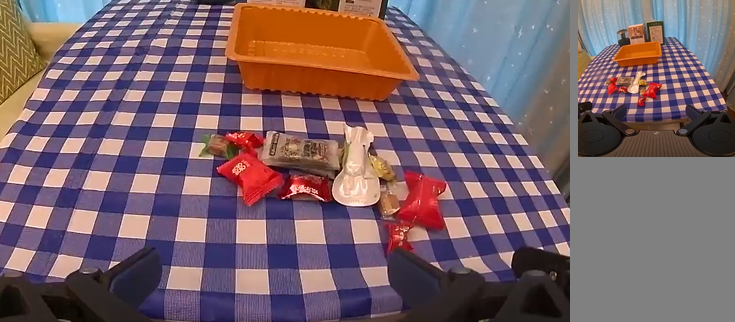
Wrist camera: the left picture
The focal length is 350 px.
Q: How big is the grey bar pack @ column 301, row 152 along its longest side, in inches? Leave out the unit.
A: 3.4
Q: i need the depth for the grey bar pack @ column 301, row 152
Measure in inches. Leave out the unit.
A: 14.9
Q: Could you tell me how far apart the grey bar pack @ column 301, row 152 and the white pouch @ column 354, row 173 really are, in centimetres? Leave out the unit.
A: 6.3
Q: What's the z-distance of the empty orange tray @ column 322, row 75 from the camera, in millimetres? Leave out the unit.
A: 465
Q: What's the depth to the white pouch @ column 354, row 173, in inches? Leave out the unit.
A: 14.4
